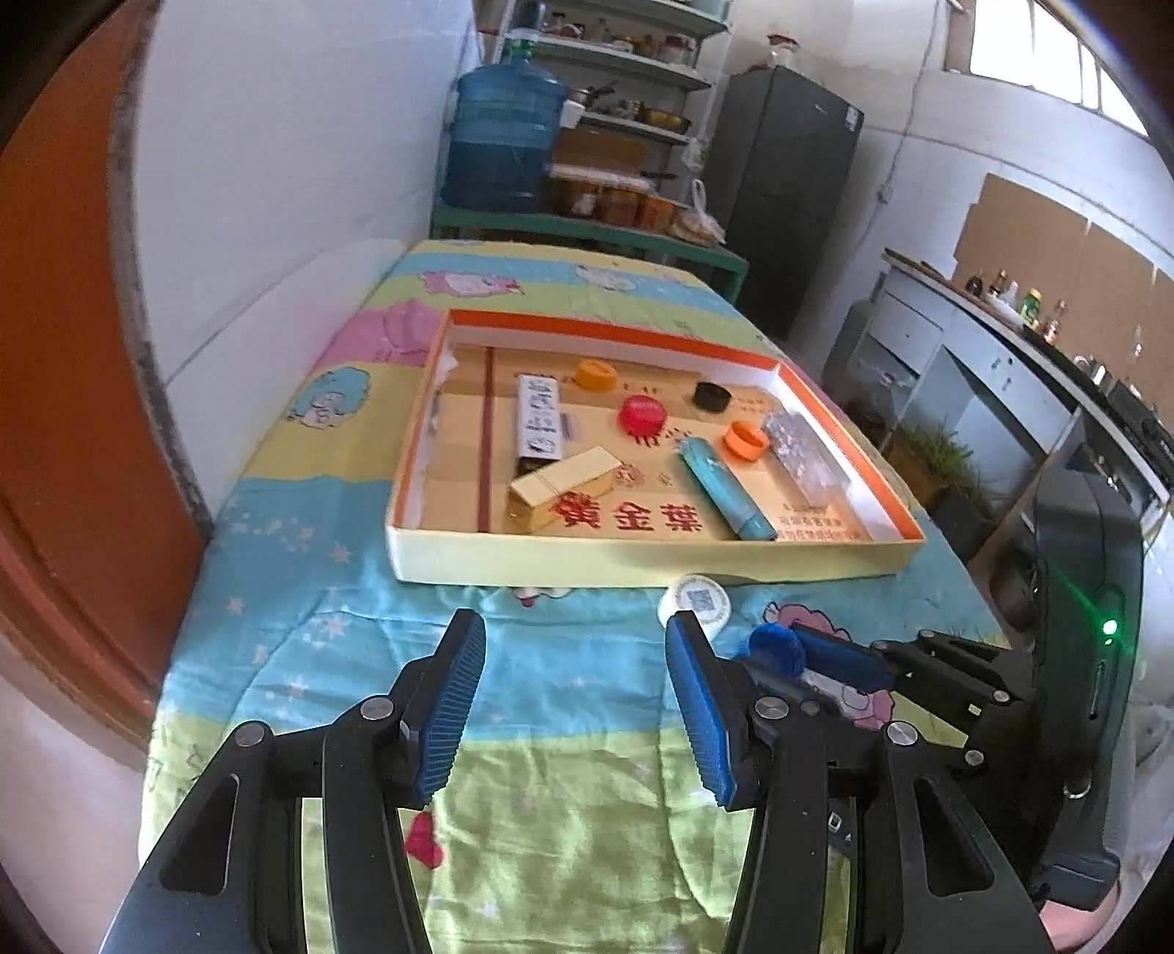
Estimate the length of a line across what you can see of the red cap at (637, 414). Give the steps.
True size ≈ 2.9 cm
Opposite edges: (621, 408), (663, 425)
Apparent size = sqrt((663 - 621)^2 + (425 - 408)^2) = 45 px
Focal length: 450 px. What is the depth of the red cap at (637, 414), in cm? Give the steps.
Depth = focal length * true size / apparent size = 450 * 2.9 / 45 = 29.0 cm
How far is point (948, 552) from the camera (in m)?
0.278
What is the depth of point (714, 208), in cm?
177.2
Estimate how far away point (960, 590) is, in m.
0.247
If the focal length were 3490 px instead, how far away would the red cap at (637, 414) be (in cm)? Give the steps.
Depth = focal length * true size / apparent size = 3490 * 2.9 / 45 = 224.9 cm
